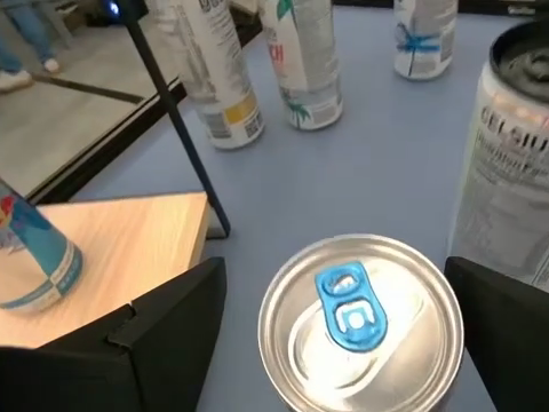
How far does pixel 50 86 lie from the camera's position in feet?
8.843

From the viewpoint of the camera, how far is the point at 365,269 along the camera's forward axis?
3.97 inches

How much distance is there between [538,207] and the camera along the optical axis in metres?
0.125

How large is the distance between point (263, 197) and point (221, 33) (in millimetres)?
131

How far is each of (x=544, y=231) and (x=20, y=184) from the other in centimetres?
226.6

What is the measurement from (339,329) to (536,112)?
87 millimetres

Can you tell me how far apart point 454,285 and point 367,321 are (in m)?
0.027

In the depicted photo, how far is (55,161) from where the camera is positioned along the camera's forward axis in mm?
2011

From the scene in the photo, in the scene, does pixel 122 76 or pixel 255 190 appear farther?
pixel 122 76

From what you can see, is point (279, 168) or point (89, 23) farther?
point (89, 23)

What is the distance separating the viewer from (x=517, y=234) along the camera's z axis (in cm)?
13.9

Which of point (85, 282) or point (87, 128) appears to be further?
point (87, 128)

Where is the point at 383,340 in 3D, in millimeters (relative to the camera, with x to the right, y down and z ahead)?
(27, 33, 89)

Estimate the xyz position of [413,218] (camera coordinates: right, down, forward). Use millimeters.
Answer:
(102, 9, 265)

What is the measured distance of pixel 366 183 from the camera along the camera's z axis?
29.9 centimetres

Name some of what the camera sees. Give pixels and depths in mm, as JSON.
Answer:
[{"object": "blue-tabbed can", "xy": [357, 333], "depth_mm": 90}]

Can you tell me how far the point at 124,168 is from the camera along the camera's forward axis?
0.387m

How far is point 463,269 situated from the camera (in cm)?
9.3
